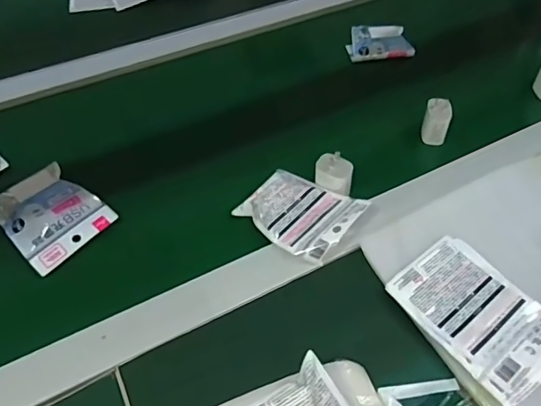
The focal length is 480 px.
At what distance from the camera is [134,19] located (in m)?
0.871

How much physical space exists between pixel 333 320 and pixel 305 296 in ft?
0.122

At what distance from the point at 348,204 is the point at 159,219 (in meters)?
0.247

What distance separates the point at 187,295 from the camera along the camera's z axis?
0.503 m

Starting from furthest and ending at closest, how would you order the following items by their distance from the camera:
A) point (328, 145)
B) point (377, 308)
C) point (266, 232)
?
point (328, 145) > point (266, 232) > point (377, 308)

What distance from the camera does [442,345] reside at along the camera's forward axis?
0.437m

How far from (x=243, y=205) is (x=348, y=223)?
0.404ft

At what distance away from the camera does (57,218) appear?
558 mm

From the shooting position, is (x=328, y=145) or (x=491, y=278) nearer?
(x=491, y=278)

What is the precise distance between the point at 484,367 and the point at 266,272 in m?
0.222

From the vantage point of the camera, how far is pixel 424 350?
17.64 inches

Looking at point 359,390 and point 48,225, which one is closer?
point 359,390

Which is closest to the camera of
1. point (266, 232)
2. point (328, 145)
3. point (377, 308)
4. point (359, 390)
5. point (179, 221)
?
point (359, 390)

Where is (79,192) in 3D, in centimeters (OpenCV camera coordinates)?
(-22.3, -1.3, 58.1)

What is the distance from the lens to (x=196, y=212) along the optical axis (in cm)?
63.4

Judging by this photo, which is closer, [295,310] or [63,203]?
[295,310]

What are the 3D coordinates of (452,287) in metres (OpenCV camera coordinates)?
(0.181, 0.084, 0.475)

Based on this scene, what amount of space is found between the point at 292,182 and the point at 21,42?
55.1cm

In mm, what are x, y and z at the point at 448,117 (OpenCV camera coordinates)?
(229, -110, 607)

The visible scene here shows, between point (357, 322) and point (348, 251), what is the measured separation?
3.01 inches

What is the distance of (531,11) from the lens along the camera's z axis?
1232 millimetres

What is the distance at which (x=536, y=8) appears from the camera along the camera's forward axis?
122.1 cm

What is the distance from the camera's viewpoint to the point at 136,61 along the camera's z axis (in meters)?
0.840
